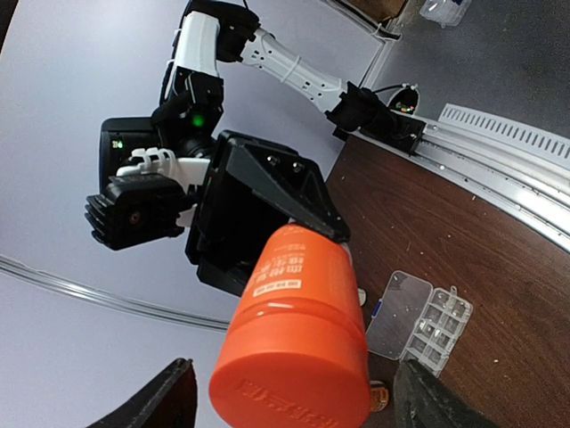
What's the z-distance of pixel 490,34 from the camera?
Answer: Roughly 39.2 cm from the viewpoint.
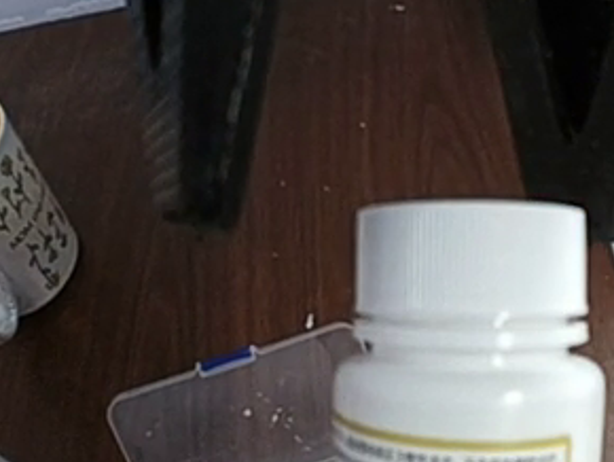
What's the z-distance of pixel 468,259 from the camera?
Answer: Roughly 7.4 cm from the viewpoint.
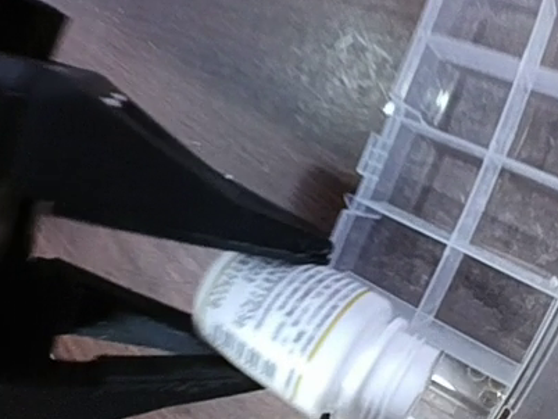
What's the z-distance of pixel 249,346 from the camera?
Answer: Roughly 10.3 cm from the viewpoint.
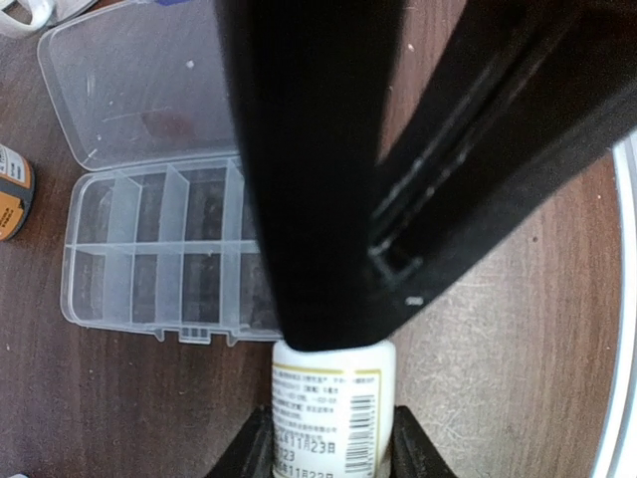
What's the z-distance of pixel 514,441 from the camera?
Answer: Roughly 11.2 cm from the viewpoint.
